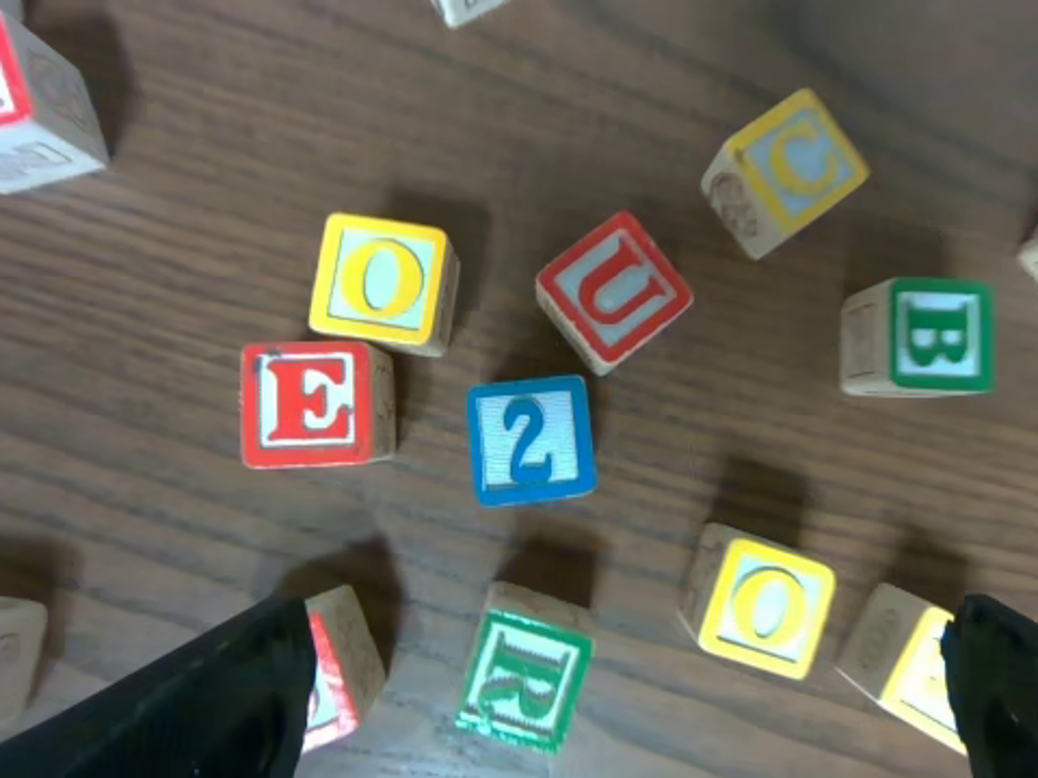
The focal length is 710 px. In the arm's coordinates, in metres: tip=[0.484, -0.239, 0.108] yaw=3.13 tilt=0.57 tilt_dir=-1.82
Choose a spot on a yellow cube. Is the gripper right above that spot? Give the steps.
Yellow cube: pixel (390, 266)
Where the gripper would land: (563, 541)
Gap right in the image ≈ -0.046 m
Gap up in the image ≈ 0.070 m
Image right, in the arm's axes = (cos(yaw), sin(yaw)) = (cos(3.13), sin(3.13)) = (-1.000, 0.012)
Image up, in the arm's axes = (-sin(yaw), cos(yaw)) = (-0.012, -1.000)
Move = gap right × image right + gap up × image up = -0.046 × (-1.000, 0.012) + 0.070 × (-0.012, -1.000) = (0.045, -0.071) m
Goal = tip + move = (0.484, -0.239) + (0.045, -0.071) = (0.529, -0.310) m
Length of the move = √(0.045² + (-0.071)²) = 0.084 m
Lined up (within 0.02 m)? 0.084 ≥ 0.02, so no
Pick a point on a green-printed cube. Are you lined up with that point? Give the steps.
Green-printed cube: pixel (917, 320)
Where the gripper would land: (563, 541)
Gap right in the image ≈ 0.090 m
Gap up in the image ≈ 0.061 m
Image right, in the arm's axes = (cos(yaw), sin(yaw)) = (cos(3.13), sin(3.13)) = (-1.000, 0.012)
Image up, in the arm's axes = (-sin(yaw), cos(yaw)) = (-0.012, -1.000)
Move = gap right × image right + gap up × image up = 0.090 × (-1.000, 0.012) + 0.061 × (-0.012, -1.000) = (-0.091, -0.060) m
Goal = tip + move = (0.484, -0.239) + (-0.091, -0.060) = (0.393, -0.299) m
Length of the move = √((-0.091)² + (-0.060)²) = 0.109 m
Lined up (within 0.02 m)? 0.109 ≥ 0.02, so no
